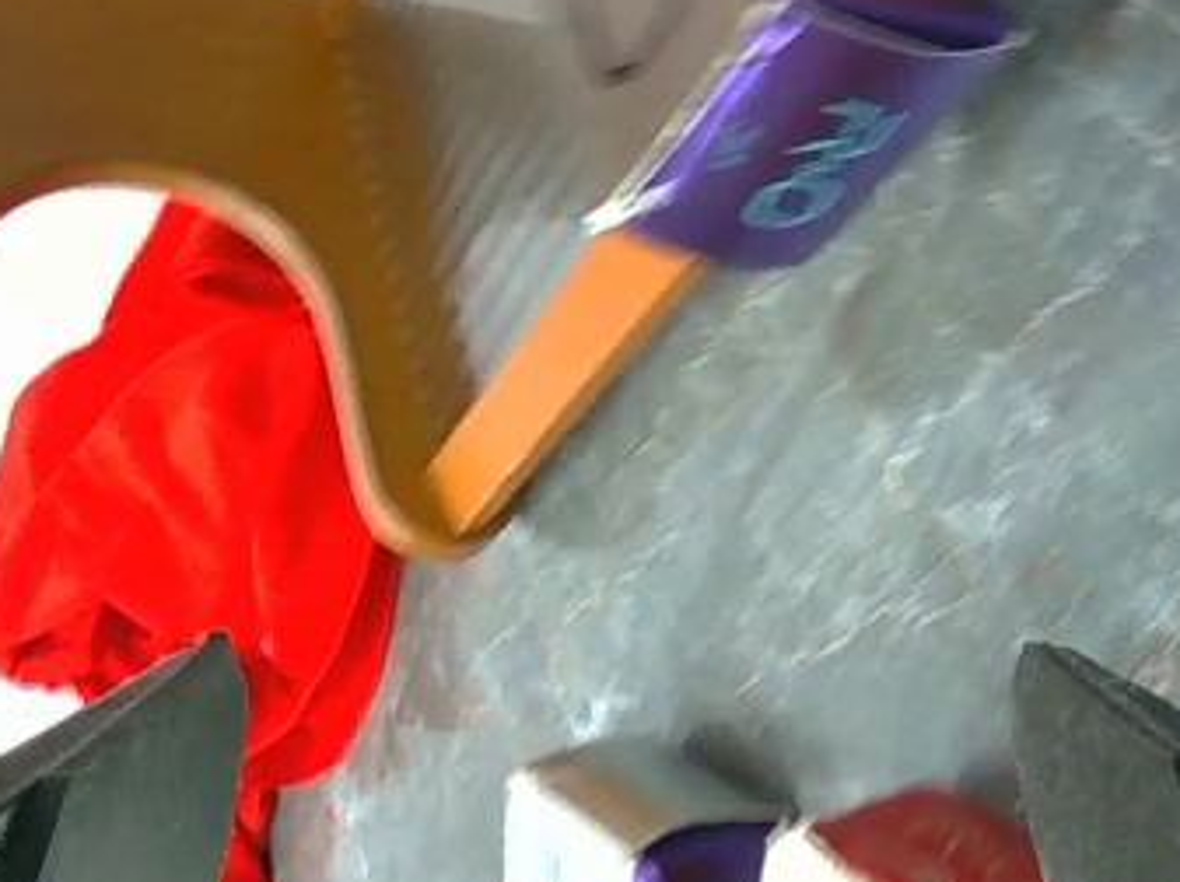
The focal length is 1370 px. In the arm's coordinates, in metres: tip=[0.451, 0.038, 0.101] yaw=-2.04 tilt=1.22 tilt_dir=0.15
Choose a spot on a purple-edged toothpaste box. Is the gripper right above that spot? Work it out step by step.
Purple-edged toothpaste box: at (772, 12)
Where the gripper would land: (1165, 631)
Error right in the picture ~ -0.003 m
Error up in the picture ~ 0.078 m
Picture right, in the arm's axes = (cos(yaw), sin(yaw)) = (cos(-2.04), sin(-2.04)) = (-0.452, -0.892)
Picture up, in the arm's axes = (-sin(yaw), cos(yaw)) = (0.892, -0.452)
Move = error right * picture right + error up * picture up = -0.003 * (-0.452, -0.892) + 0.078 * (0.892, -0.452) = (0.071, -0.033) m
Target = tip + move = (0.451, 0.038) + (0.071, -0.033) = (0.522, 0.005) m
Distance to move = sqrt(0.071**2 + (-0.033)**2) = 0.078 m
Lined up (within 0.02 m)? 0.078 >= 0.02, so no
